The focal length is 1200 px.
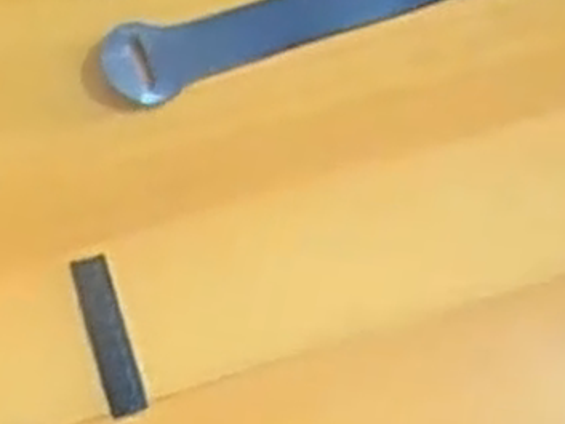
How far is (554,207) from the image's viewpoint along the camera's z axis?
0.36 m

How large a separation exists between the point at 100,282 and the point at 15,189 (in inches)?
1.54

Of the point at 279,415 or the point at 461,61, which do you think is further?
the point at 461,61

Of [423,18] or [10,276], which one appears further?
[423,18]

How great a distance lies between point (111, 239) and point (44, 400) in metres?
0.05

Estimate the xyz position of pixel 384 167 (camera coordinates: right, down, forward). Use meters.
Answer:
(0.030, -0.014, 0.365)

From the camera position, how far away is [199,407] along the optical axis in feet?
1.10

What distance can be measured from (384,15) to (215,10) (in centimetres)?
5.4

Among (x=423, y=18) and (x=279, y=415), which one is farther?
(x=423, y=18)

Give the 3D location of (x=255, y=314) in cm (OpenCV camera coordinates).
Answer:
(-0.8, 2.9, 34.8)

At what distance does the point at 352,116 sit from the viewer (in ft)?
1.22

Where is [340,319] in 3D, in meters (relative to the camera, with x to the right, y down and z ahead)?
(0.016, 0.031, 0.349)

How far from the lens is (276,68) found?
375 millimetres

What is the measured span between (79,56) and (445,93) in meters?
0.11

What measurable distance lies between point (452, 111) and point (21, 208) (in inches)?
5.27

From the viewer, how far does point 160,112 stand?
365 millimetres

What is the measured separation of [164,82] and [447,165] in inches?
3.50

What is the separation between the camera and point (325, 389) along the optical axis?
341 mm

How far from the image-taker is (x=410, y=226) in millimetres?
358

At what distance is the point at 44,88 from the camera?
1.201 ft

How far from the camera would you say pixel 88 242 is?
350mm
